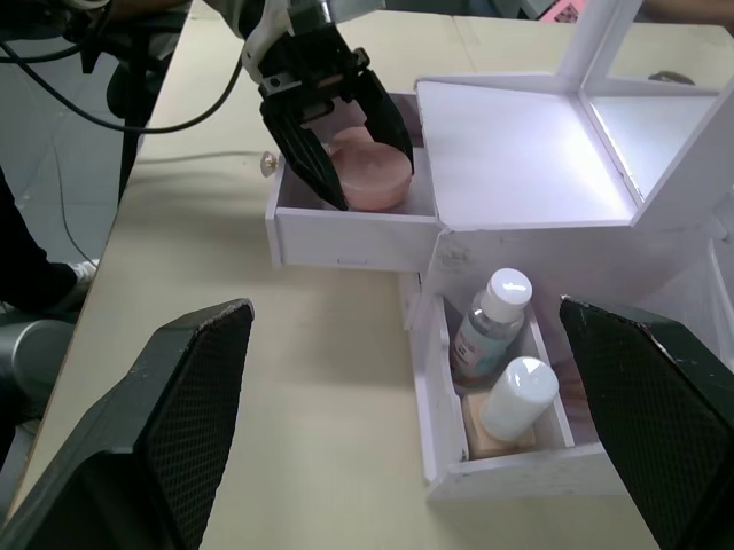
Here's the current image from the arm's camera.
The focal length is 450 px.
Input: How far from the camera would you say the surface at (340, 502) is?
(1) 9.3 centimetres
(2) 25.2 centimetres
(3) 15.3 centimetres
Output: 2
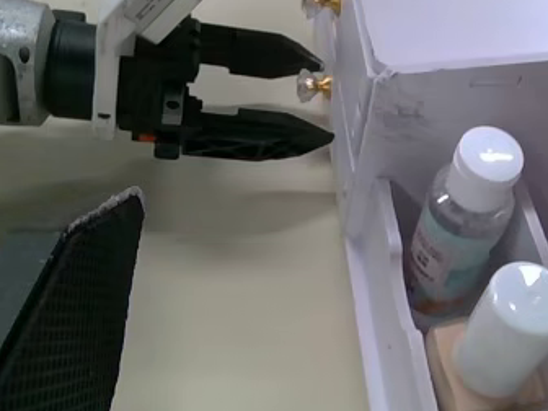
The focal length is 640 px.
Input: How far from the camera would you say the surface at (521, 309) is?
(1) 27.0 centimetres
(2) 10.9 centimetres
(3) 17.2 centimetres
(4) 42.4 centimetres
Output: 3
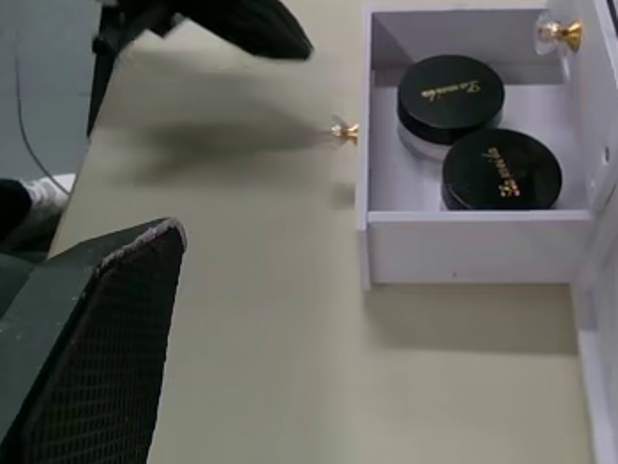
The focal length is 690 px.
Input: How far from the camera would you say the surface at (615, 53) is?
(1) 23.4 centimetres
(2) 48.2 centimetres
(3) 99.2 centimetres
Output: 1
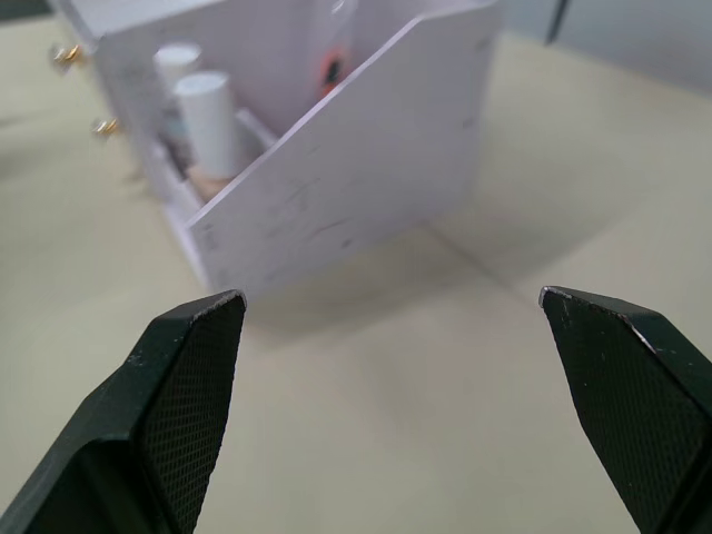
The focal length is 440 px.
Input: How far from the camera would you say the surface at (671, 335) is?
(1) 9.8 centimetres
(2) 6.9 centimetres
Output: 2
